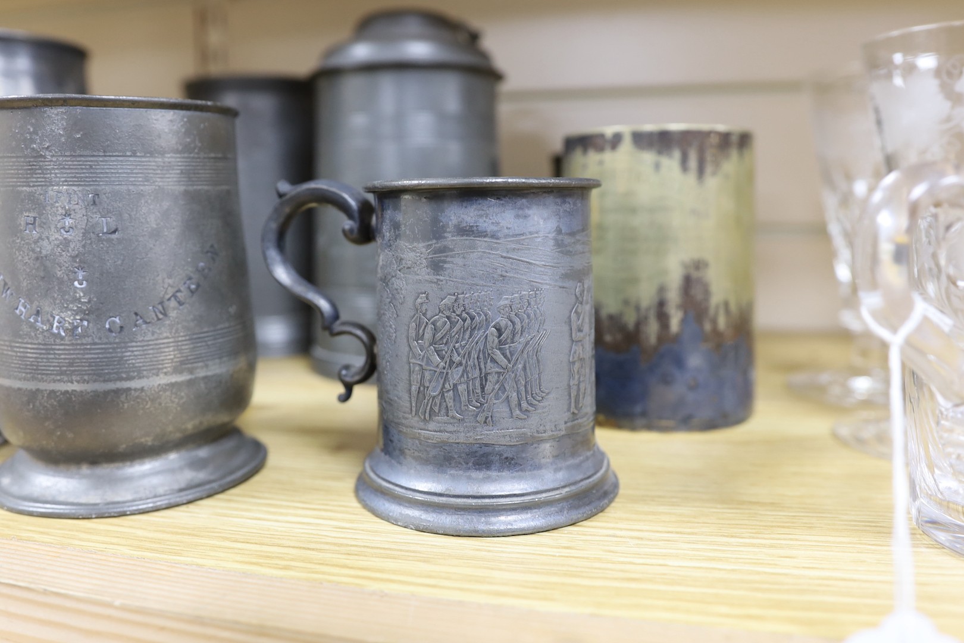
Tell me the depth offset from pixel x=885, y=244 to the tall pewter vessel at pixel x=396, y=135.
(A) 30.8 inches (B) 15.8 inches (C) 8.1 inches
C

From where the camera is, is the glass foot at pixel x=842, y=387 the more distant one compared to pixel x=139, y=218?
(A) No (B) Yes
B

Please report the distance between the lens and pixel x=335, y=9.
(A) 13.4 inches (B) 27.3 inches
B

What's the camera's distance to the pewter mug with relief figures at pixel x=471, y=351?
(A) 4.9 inches (B) 8.7 inches (C) 15.7 inches
C

Estimate depth: pixel x=541, y=551.
(A) 8.2 inches (B) 15.3 inches
B

Tell me the distance from the camera to the mottled green and blue vase.
(A) 9.9 inches (B) 19.5 inches
B

How far is it from the pewter mug with relief figures at pixel x=471, y=351 over to the tall pewter vessel at pixel x=396, y=135?
(A) 14.6 inches (B) 2.1 inches (C) 7.7 inches (D) 4.0 inches
C

Not the pixel distance, the real one: how far is the mottled green and blue vase at pixel x=670, y=273 from the glass foot at pixel x=842, y=387?
(A) 8.0 inches (B) 4.9 inches
B

